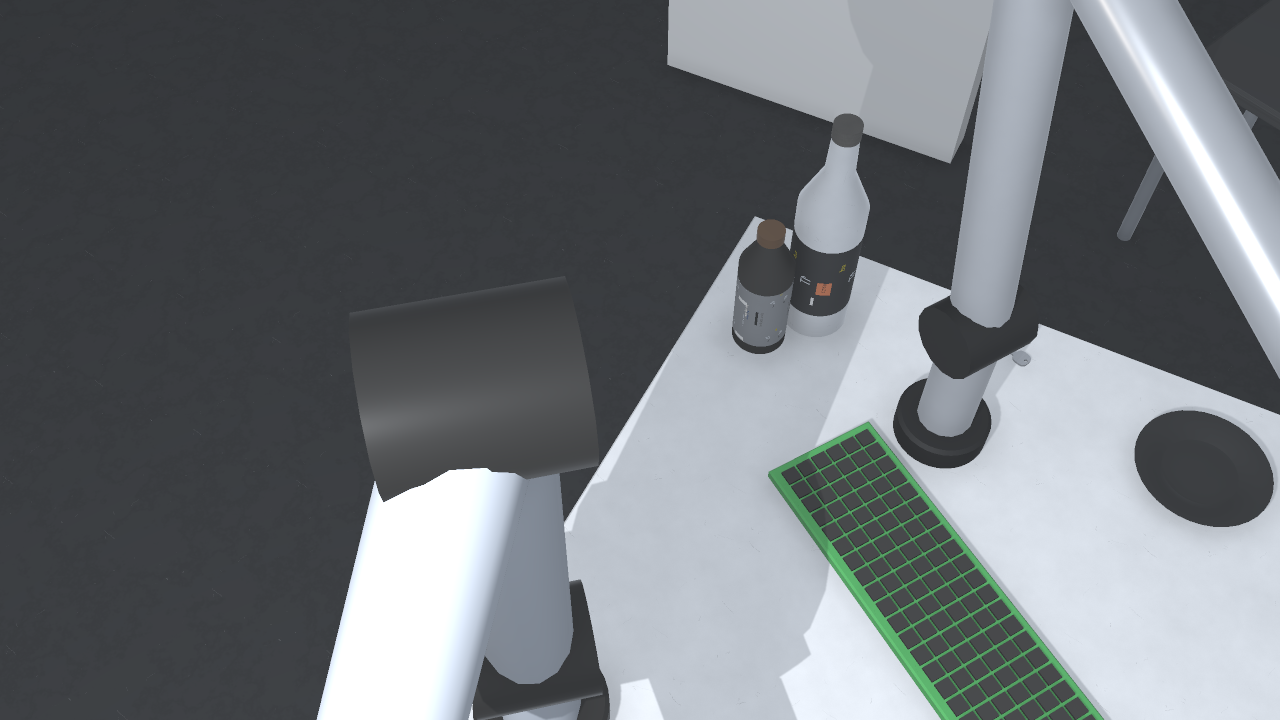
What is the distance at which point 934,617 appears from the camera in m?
1.201

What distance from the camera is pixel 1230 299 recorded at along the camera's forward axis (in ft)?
7.933

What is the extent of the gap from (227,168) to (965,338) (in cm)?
194.9

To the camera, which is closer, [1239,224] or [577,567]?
[1239,224]

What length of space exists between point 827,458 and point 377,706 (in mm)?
795

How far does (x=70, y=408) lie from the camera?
2.277m

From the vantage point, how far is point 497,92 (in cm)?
276.5

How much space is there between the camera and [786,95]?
8.878 feet

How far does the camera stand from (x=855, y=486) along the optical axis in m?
1.286

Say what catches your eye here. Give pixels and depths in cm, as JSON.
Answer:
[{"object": "keyboard", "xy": [924, 586], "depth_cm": 122.0}, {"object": "plate", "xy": [1204, 468], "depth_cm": 131.2}]

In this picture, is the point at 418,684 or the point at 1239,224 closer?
the point at 418,684

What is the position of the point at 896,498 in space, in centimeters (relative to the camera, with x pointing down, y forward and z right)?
(14.5, 127.7, 26.8)

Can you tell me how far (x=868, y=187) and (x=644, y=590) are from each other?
1560 mm

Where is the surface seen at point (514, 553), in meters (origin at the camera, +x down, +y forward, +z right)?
(0.113, 0.713, -0.073)

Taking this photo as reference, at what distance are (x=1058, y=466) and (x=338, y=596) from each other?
1245 millimetres

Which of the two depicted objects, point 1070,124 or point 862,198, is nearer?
point 862,198

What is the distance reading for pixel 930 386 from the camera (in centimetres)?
126.1

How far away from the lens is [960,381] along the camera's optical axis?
1.216 metres
